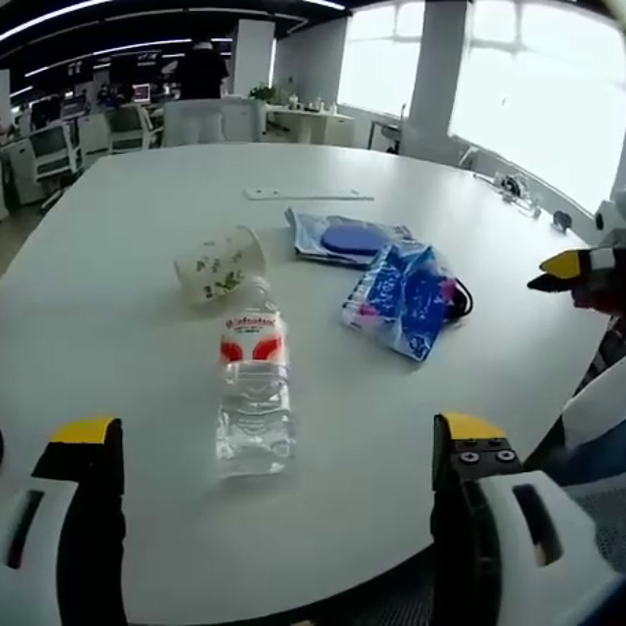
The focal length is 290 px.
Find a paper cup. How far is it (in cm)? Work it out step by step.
Pixel: (218, 265)
Edge pixels: (182, 285), (260, 245)
Size in pixels = √((260 - 182)² + (285 - 245)²) = 88 px
Actual size ≈ 8.8 cm
Depth = focal length · actual size / size in pixels = 290 · 8.8 / 88 = 29.0 cm
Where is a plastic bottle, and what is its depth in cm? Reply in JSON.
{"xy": [256, 420], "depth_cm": 17.3}
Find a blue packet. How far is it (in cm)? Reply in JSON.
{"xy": [401, 297], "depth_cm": 27.6}
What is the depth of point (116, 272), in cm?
33.6
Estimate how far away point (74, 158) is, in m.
2.04
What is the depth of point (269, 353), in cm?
19.6
